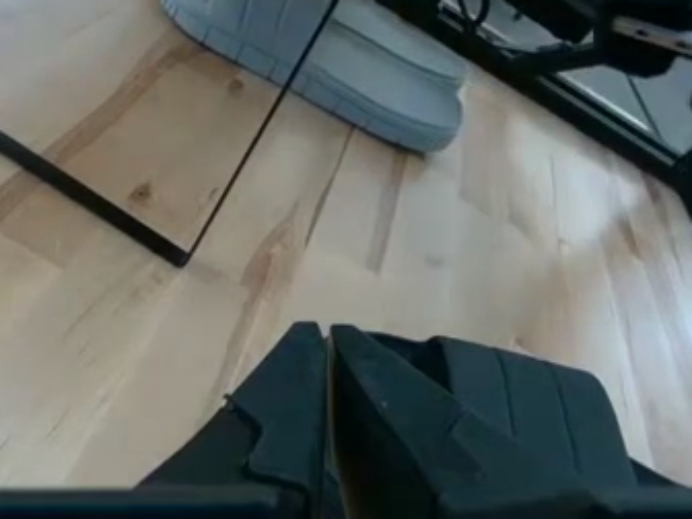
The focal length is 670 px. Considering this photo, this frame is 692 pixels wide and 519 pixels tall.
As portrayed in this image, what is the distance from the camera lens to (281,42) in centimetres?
47.8

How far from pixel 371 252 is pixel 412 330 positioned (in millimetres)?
56

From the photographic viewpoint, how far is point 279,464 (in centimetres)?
6.2

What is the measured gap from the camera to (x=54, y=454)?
230mm

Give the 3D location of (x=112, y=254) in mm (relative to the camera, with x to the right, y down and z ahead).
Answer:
(-109, -2, 300)

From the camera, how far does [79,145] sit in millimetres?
333

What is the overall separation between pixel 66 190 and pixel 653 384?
0.398 m

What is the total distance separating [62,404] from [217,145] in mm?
196

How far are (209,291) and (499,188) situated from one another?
0.325 meters

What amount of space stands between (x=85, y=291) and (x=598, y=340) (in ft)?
1.141

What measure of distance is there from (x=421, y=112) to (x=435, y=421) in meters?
0.477

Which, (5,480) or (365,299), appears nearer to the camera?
(5,480)

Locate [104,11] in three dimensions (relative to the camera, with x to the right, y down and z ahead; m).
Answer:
(-0.163, -0.167, 0.426)

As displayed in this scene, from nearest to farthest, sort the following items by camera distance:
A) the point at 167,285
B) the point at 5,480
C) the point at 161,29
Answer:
the point at 5,480, the point at 167,285, the point at 161,29

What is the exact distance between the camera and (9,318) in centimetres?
25.2

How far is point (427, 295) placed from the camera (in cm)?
40.4

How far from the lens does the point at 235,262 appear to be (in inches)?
13.24

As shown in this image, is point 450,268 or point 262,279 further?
point 450,268

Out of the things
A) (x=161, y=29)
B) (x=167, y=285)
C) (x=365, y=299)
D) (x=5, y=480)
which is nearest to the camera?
(x=5, y=480)

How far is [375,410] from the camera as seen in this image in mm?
76

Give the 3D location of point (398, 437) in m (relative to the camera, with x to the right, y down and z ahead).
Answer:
(0.005, 0.018, 0.070)

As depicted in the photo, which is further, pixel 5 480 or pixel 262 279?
pixel 262 279

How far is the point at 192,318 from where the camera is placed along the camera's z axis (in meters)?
0.300
